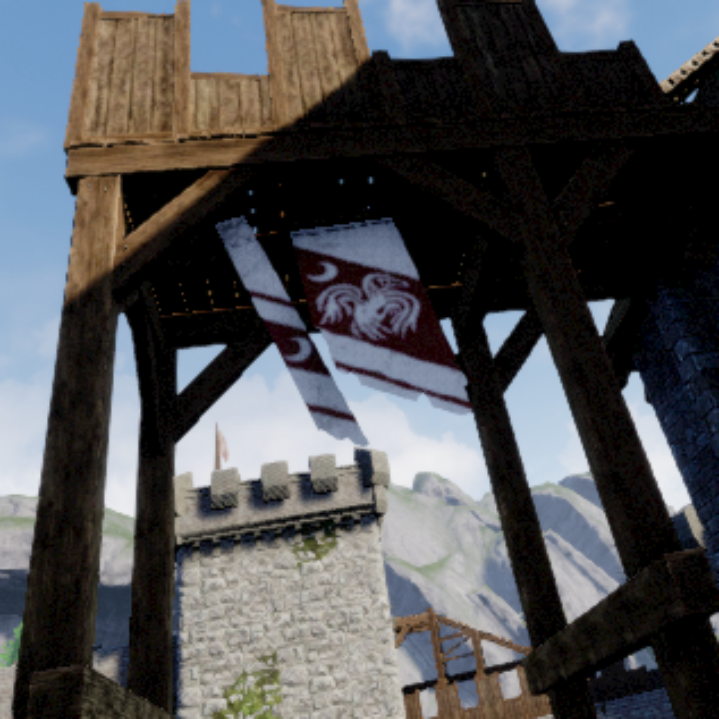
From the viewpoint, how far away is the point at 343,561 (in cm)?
3907

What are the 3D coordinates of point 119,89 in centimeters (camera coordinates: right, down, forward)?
(-240, -271, 701)

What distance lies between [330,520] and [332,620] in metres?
4.52

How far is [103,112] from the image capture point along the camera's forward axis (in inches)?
270

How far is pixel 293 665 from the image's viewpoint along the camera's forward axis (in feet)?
121

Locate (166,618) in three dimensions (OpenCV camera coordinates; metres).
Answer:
(-1.81, 2.34, 7.68)

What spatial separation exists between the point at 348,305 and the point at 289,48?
300cm

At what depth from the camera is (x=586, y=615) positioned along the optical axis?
6.01m

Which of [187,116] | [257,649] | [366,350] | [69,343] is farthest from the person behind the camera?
[257,649]

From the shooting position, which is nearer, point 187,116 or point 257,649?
point 187,116

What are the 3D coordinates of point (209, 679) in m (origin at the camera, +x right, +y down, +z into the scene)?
(-6.57, 13.75, 36.69)

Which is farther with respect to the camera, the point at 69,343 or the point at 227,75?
the point at 227,75

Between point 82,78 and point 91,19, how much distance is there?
956 millimetres

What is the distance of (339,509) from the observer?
130ft

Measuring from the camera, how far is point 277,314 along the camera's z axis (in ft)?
22.2

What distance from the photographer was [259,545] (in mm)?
39145

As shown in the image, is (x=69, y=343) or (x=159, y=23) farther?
(x=159, y=23)

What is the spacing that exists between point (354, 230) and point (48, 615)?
4284 millimetres

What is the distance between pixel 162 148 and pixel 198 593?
3457 centimetres

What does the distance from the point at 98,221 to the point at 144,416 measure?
105 inches

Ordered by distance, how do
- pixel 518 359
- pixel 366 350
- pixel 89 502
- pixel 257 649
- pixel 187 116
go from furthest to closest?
pixel 257 649 > pixel 518 359 > pixel 187 116 > pixel 366 350 > pixel 89 502

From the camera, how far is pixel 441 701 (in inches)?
1526

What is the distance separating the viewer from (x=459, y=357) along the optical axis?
358 inches
